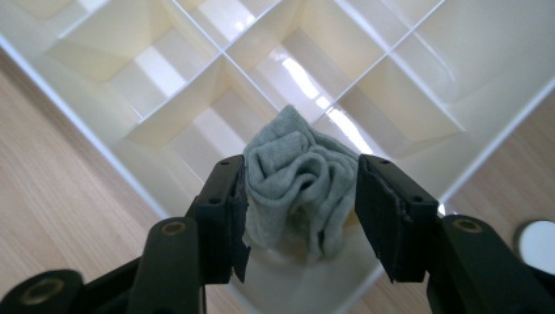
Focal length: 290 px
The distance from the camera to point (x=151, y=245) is 60 mm.
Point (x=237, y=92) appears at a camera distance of 185 mm.
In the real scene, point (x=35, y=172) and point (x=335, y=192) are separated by 186 mm, point to point.
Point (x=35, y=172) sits 179 mm from the camera.
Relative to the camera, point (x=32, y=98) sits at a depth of 183 mm.
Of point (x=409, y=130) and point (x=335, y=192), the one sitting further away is point (x=409, y=130).
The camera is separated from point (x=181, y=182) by 181 mm.
